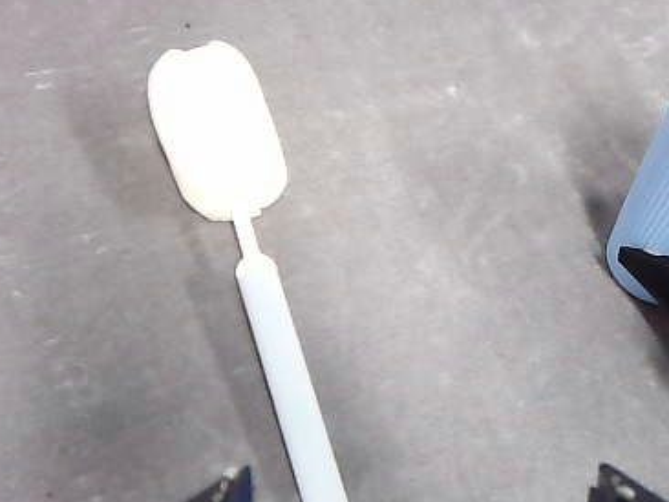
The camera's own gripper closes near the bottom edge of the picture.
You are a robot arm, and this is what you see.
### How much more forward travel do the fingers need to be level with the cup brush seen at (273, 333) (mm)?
239 millimetres.

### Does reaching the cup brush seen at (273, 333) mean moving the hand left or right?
Left.

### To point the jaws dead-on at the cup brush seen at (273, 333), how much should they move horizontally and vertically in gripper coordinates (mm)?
69 millimetres to the left / 63 millimetres down.

